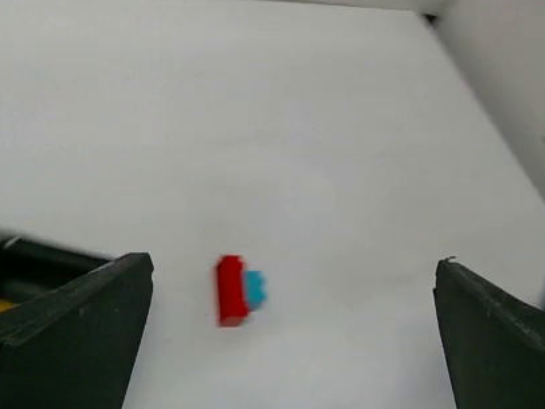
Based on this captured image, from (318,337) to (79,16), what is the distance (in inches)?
18.53

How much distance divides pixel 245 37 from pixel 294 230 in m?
0.31

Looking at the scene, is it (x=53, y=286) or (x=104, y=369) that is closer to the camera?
(x=104, y=369)

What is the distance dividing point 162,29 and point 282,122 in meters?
0.20

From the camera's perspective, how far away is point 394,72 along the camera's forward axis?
85.6 centimetres

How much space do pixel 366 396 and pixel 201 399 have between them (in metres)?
0.17

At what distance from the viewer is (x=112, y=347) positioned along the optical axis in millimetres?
125

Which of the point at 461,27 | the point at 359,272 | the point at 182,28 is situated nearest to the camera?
the point at 359,272

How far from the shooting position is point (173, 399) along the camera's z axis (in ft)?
1.50

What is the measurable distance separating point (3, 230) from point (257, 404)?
0.28 m

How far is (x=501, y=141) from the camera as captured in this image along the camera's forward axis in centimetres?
88.0

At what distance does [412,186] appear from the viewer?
72.5cm

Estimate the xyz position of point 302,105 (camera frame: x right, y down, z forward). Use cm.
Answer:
(4.2, -13.6, 72.1)

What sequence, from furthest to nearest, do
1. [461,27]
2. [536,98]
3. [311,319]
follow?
[461,27] > [536,98] > [311,319]

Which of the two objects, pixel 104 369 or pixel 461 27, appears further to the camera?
pixel 461 27

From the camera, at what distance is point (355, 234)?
2.087 feet

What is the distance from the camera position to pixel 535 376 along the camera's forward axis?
3.14 inches

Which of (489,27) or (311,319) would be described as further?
(489,27)

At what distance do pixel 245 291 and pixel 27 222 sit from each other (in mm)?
208

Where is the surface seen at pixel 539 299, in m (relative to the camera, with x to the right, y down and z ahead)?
(0.378, 0.135, 0.710)

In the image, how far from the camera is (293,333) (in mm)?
534

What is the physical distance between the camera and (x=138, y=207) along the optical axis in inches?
21.27

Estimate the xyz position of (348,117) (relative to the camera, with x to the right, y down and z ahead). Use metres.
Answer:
(0.111, -0.125, 0.747)
